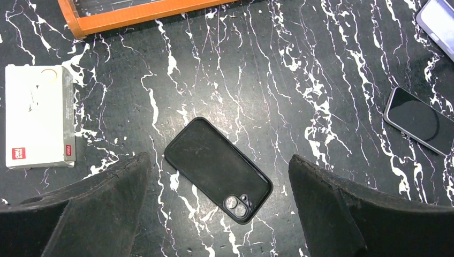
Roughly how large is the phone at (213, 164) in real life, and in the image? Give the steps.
True span ≈ 15.3 cm
Endpoints: (179, 133), (260, 206)
Span in the image = √((260 − 179)² + (206 − 133)²) = 109 px
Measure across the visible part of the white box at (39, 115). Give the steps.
True span ≈ 11.1 cm
Endpoints: (39, 66), (40, 167)
Span in the image = √((40 − 39)² + (167 − 66)²) = 101 px
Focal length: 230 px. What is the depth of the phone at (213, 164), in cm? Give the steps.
Depth = focal length × true span / span in the image = 230 × 15.3 / 109 = 32.3 cm
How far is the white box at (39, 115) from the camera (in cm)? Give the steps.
Depth = focal length × true span / span in the image = 230 × 11.1 / 101 = 25.3 cm
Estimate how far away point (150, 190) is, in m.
0.298
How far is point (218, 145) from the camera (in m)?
0.322
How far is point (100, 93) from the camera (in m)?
0.298
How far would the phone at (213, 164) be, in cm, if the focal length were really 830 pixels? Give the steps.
Depth = focal length × true span / span in the image = 830 × 15.3 / 109 = 116.5 cm
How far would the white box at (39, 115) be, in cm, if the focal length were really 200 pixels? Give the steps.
Depth = focal length × true span / span in the image = 200 × 11.1 / 101 = 22.0 cm
